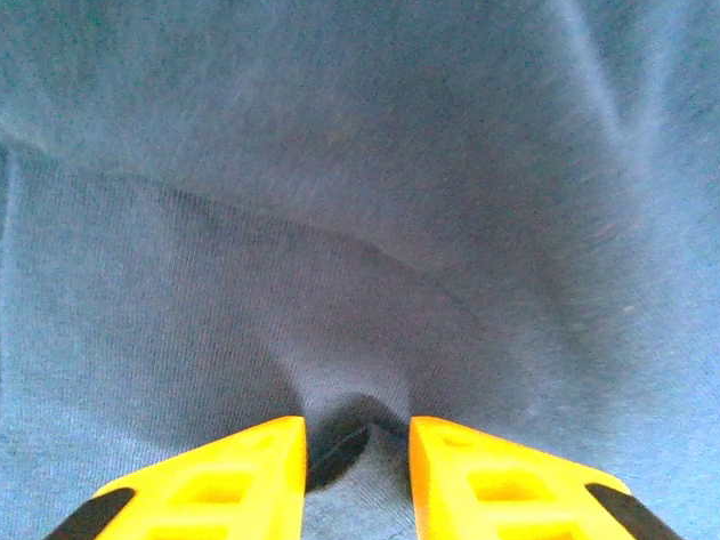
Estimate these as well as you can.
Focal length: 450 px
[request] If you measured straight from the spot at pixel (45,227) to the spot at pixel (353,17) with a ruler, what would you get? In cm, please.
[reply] 6.6 cm
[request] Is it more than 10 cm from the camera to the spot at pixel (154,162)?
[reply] No
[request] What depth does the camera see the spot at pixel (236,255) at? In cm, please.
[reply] 8.6 cm
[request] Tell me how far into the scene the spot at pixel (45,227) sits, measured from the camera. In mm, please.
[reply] 80 mm
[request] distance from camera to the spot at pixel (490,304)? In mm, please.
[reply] 96 mm
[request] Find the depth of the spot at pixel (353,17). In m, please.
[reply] 0.071 m
